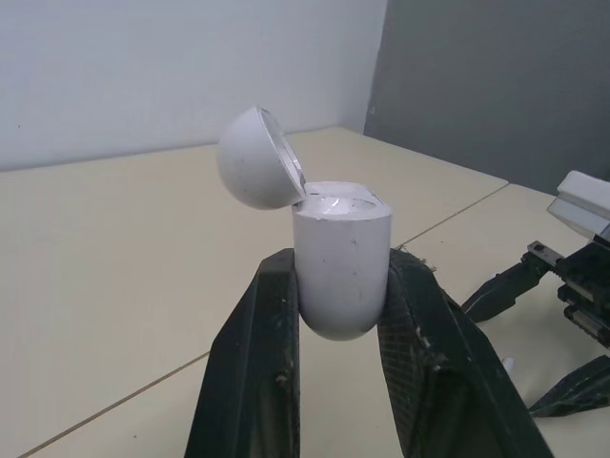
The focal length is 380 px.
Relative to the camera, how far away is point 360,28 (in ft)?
2.582

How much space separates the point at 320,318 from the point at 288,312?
13mm

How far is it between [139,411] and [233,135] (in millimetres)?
187

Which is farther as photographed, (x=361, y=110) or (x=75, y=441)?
(x=361, y=110)

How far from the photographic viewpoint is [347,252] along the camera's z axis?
0.071 meters

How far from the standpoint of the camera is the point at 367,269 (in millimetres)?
74

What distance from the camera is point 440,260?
1.180 ft

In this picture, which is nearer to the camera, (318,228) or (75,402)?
(318,228)

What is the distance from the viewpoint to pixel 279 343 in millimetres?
61

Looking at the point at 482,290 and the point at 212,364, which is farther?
the point at 482,290

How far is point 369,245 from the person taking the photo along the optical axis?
0.236ft

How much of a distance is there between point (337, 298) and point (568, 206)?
184mm

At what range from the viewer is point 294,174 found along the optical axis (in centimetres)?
7.7

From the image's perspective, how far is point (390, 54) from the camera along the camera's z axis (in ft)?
2.727

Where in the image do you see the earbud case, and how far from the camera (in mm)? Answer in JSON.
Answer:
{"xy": [342, 277], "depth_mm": 73}

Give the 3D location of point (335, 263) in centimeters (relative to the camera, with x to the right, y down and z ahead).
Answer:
(0.6, 0.7, 7.2)

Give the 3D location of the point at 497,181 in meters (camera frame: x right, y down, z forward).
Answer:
(0.321, -0.080, 0.627)

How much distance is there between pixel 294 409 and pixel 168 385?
18.1 cm
